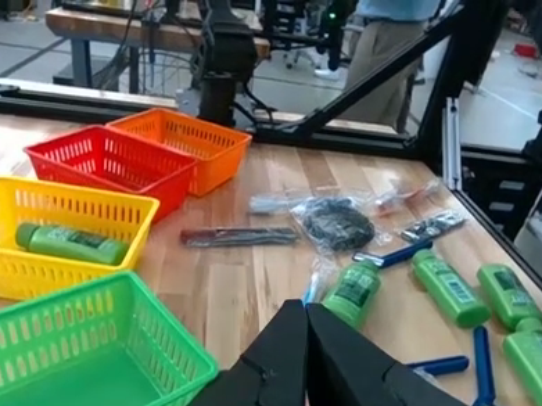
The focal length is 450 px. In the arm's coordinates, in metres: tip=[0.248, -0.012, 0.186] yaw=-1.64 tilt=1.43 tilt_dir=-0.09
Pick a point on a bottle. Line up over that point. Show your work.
Bottle: pixel (460, 305)
Going straight down, the gripper lands: below the image
Error right in the image ~ 0.194 m
Error up in the image ~ 0.254 m
Image right, in the arm's axes = (cos(yaw), sin(yaw)) = (cos(-1.64), sin(-1.64)) = (-0.069, -0.998)
Image up, in the arm's axes = (-sin(yaw), cos(yaw)) = (0.998, -0.069)
Move = error right * image right + error up * image up = 0.194 * (-0.069, -0.998) + 0.254 * (0.998, -0.069) = (0.240, -0.211) m
Goal = tip + move = (0.248, -0.012) + (0.240, -0.211) = (0.488, -0.223) m
Distance to move = sqrt(0.240**2 + (-0.211)**2) = 0.320 m
Lined up before moving (within 0.02 m)? 0.320 >= 0.02, so no
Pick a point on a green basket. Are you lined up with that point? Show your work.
Green basket: pixel (82, 352)
Going straight down, the gripper lands: below the image
Error right in the image ~ -0.116 m
Error up in the image ~ 0.159 m
Image right, in the arm's axes = (cos(yaw), sin(yaw)) = (cos(-1.64), sin(-1.64)) = (-0.069, -0.998)
Image up, in the arm's axes = (-sin(yaw), cos(yaw)) = (0.998, -0.069)
Move = error right * image right + error up * image up = -0.116 * (-0.069, -0.998) + 0.159 * (0.998, -0.069) = (0.167, 0.105) m
Goal = tip + move = (0.248, -0.012) + (0.167, 0.105) = (0.415, 0.093) m
Distance to move = sqrt(0.167**2 + 0.105**2) = 0.197 m
Lined up (within 0.02 m)? 0.197 >= 0.02, so no
